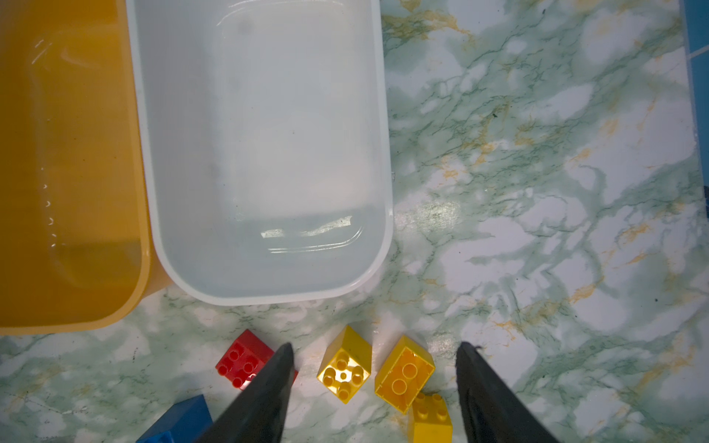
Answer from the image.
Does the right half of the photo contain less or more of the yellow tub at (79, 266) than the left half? less
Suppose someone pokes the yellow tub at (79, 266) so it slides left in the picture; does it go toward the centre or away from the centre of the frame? away from the centre
